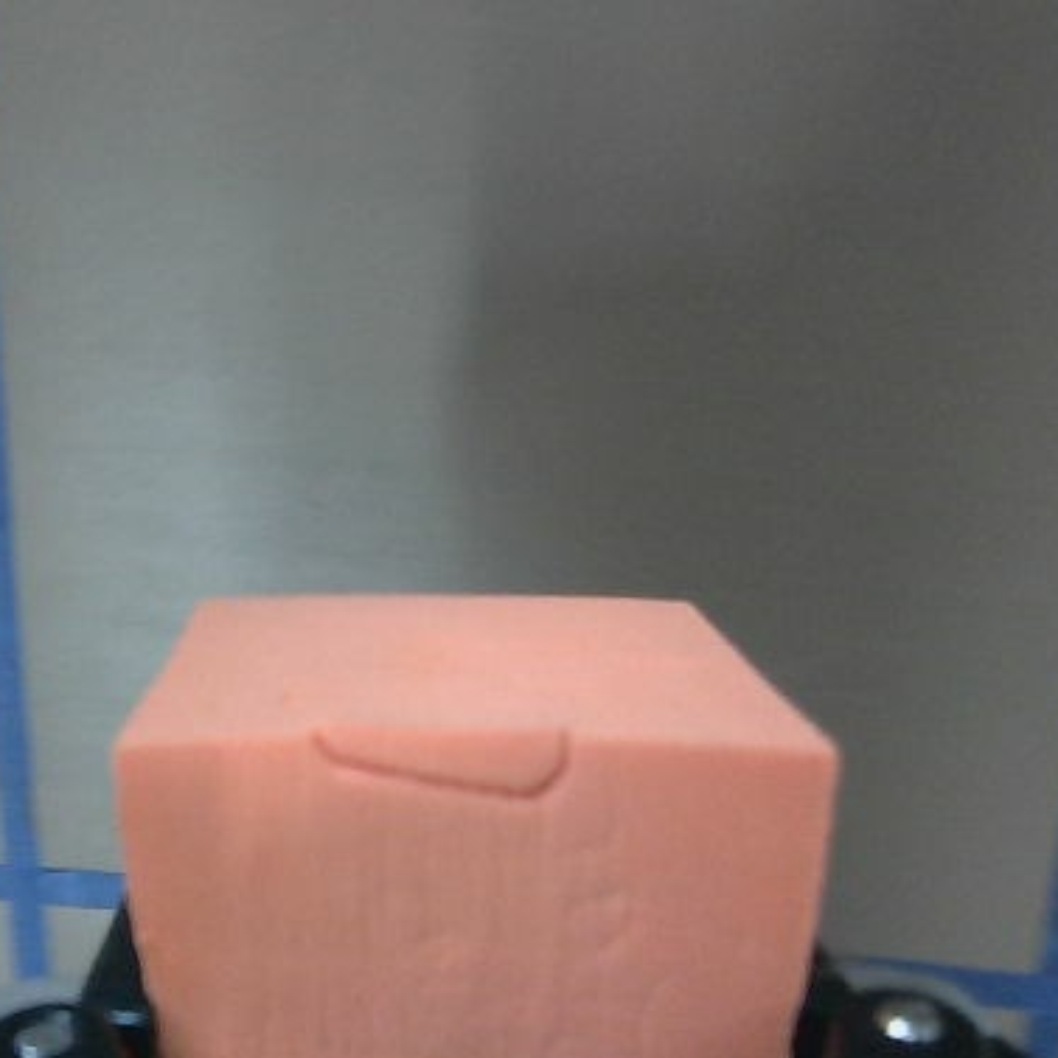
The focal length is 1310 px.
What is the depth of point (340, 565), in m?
0.288
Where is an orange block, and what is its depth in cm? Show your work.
Location: (481, 857)
Endpoints: (136, 927), (815, 927)
Span in the image = 815 - 136 = 679 px
Actual span ≈ 6.0 cm
Distance = focal length · actual span / span in the image = 1310 · 6.0 / 679 = 11.6 cm
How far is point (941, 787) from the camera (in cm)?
28.4
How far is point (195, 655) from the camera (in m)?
0.138
